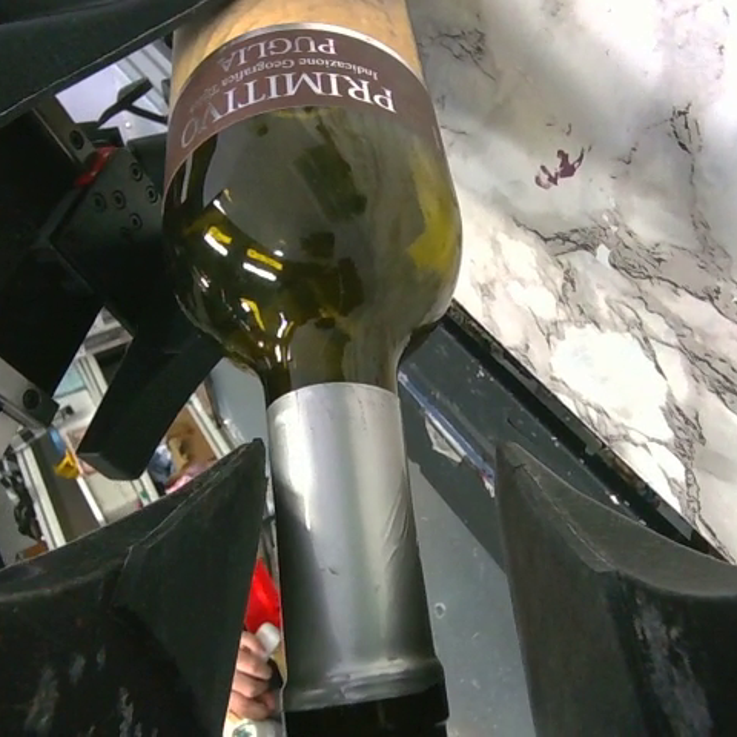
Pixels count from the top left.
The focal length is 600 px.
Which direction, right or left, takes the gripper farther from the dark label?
right
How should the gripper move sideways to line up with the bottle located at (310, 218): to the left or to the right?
left
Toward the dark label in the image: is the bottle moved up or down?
up
